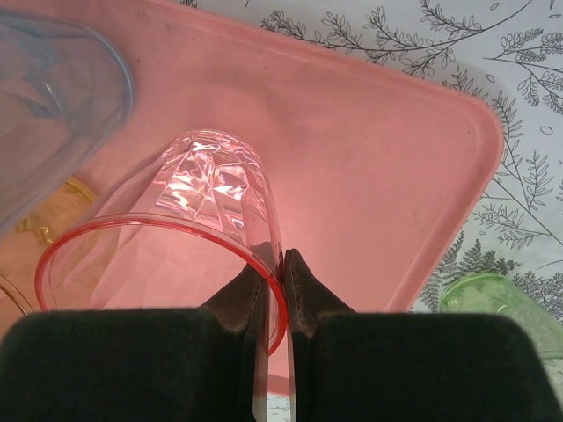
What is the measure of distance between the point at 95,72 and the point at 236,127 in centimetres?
7.3

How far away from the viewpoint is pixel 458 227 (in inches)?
8.35

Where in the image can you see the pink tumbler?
(197, 188)

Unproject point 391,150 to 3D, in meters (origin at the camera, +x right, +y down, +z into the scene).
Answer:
(0.062, -0.034, 0.199)

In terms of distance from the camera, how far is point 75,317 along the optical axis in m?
0.034

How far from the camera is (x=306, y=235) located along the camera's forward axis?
230mm

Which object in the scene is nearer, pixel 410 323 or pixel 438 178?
pixel 410 323

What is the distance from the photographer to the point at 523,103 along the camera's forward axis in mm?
186

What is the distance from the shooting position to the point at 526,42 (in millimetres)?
172

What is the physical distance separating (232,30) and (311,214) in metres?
0.115

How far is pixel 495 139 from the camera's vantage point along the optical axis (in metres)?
0.189

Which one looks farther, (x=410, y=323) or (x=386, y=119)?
(x=386, y=119)

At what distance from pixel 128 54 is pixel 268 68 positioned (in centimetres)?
7.4

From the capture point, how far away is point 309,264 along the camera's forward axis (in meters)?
0.241

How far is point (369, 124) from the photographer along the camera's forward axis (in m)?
0.193

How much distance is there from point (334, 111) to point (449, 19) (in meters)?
0.070

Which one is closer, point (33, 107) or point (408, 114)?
point (33, 107)

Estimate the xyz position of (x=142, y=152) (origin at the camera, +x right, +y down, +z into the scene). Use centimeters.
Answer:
(-8.5, -3.4, 20.7)
